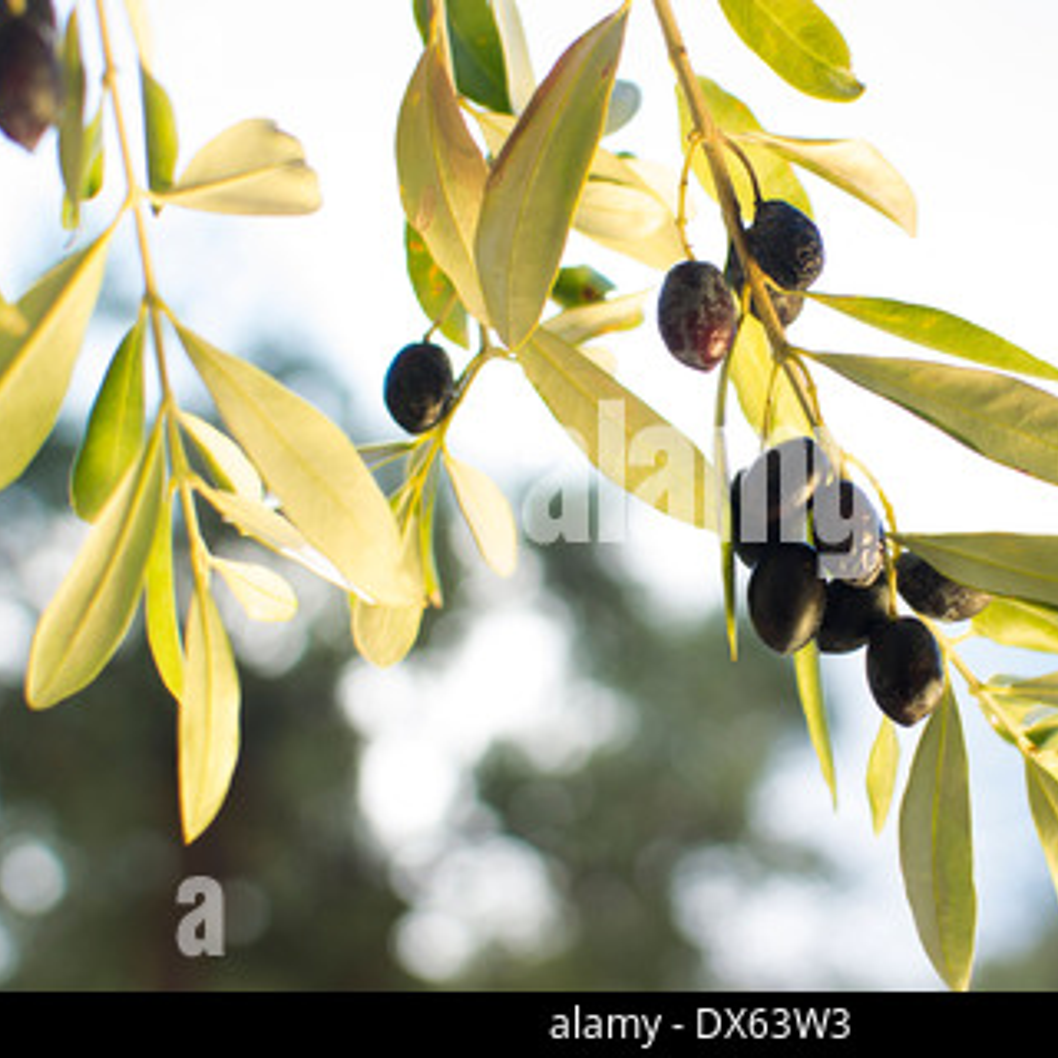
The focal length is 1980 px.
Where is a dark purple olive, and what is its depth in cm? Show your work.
Position in the image: (785, 596)
Edges: (781, 652), (788, 543)
Size in the image = sqrt((788 - 781)^2 + (652 - 543)^2) = 109 px
True size ≈ 1.6 cm
Distance = focal length * true size / size in the image = 1980 * 1.6 / 109 = 29.1 cm
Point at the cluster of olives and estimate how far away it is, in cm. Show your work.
Position in the image: (841, 576)
Edges: (745, 471), (940, 695)
Size in the image = sqrt((940 - 745)^2 + (695 - 471)^2) = 297 px
True size ≈ 4.5 cm
Distance = focal length * true size / size in the image = 1980 * 4.5 / 297 = 30.0 cm
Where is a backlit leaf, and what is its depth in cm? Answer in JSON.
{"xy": [1010, 424], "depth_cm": 29.3}
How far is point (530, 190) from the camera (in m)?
0.27
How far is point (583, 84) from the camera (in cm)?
28.0
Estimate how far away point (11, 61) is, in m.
0.25
